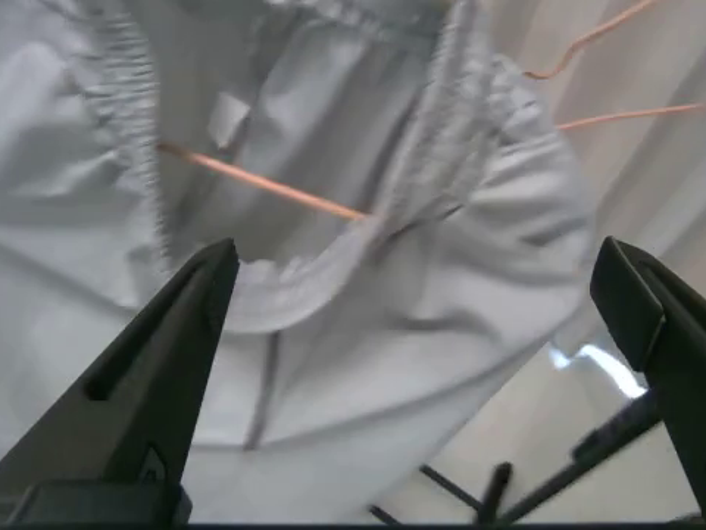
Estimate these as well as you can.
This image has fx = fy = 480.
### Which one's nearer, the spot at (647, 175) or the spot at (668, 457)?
The spot at (647, 175)

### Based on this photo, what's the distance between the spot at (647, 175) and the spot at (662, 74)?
Approx. 21.0 cm

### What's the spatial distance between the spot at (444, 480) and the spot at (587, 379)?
Approx. 53.5 cm

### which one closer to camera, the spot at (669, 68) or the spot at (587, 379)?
The spot at (669, 68)

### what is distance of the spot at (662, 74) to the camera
Approx. 88.7 cm

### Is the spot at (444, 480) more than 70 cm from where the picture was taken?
Yes

